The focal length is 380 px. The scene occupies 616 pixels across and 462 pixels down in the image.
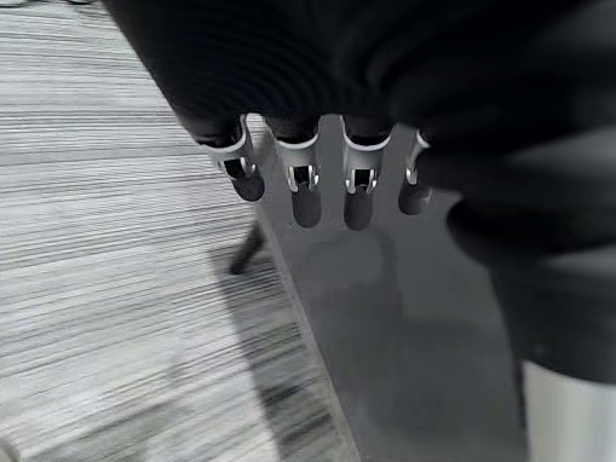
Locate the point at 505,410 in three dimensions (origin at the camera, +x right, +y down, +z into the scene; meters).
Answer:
(0.148, 0.135, 0.261)

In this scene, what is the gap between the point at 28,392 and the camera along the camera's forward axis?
0.484 m

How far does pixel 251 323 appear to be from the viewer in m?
0.633

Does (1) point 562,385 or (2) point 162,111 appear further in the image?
(2) point 162,111

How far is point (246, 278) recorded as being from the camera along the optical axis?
2.189 feet

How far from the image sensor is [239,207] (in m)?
0.725

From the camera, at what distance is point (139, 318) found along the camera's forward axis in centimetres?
57.1

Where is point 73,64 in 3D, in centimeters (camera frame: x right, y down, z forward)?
(-40.4, -28.5, 71.4)

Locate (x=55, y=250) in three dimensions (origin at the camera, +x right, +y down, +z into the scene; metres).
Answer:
(-0.361, 0.031, 0.571)

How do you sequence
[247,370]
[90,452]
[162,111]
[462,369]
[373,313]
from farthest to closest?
[162,111] → [247,370] → [90,452] → [373,313] → [462,369]

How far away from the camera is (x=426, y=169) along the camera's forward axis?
7.5 centimetres

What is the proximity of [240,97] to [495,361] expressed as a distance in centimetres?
26.7

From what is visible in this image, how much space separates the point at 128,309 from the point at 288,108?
57.1cm

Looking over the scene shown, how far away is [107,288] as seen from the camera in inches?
22.61

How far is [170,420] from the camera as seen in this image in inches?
20.66

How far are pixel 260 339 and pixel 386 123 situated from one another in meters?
0.575

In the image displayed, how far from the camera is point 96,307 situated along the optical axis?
21.91 inches

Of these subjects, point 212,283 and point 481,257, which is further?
point 212,283

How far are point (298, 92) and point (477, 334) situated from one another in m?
0.257

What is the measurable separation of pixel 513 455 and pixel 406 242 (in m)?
0.184

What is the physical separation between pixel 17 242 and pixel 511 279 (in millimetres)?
660

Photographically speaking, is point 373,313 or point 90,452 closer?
point 373,313

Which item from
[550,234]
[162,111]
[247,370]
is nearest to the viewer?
[550,234]
